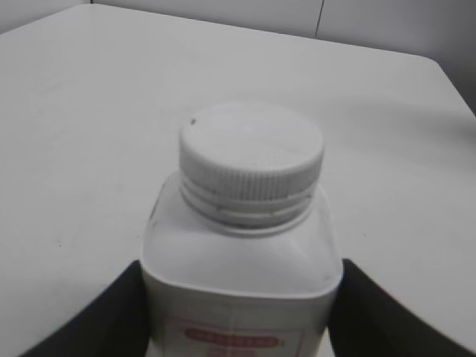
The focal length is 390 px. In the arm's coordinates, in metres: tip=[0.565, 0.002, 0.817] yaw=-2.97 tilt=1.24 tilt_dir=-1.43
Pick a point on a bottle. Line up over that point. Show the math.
Bottle: at (240, 268)
Spot straight below the gripper: (241, 290)
Error right in the image ≈ -0.003 m
Error up in the image ≈ -0.009 m (measured in the arm's xy plane; from this camera angle, the point appears above the landing spot)
Image right, in the arm's axes = (cos(yaw), sin(yaw)) = (cos(-2.97), sin(-2.97)) = (-0.985, -0.171)
Image up, in the arm's axes = (-sin(yaw), cos(yaw)) = (0.171, -0.985)
Move = error right × image right + error up × image up = -0.003 × (-0.985, -0.171) + (-0.009) × (0.171, -0.985) = (0.001, 0.009) m
Target = tip + move = (0.565, 0.002) + (0.001, 0.009) = (0.566, 0.011) m
Length of the move = √(0.001² + 0.009²) = 0.009 m
Already lined up (within 0.02 m)? 0.009 < 0.02, so yes
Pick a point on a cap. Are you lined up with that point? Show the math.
Cap: at (252, 161)
Spot straight below the gripper: (241, 290)
Error right in the image ≈ -0.002 m
Error up in the image ≈ 0.006 m
Image right, in the arm's axes = (cos(yaw), sin(yaw)) = (cos(-2.97), sin(-2.97)) = (-0.985, -0.171)
Image up, in the arm's axes = (-sin(yaw), cos(yaw)) = (0.171, -0.985)
Move = error right × image right + error up × image up = -0.002 × (-0.985, -0.171) + 0.006 × (0.171, -0.985) = (0.003, -0.006) m
Target = tip + move = (0.565, 0.002) + (0.003, -0.006) = (0.568, -0.004) m
Length of the move = √(0.003² + (-0.006)²) = 0.007 m
Lined up (within 0.02 m)? 0.007 < 0.02, so yes
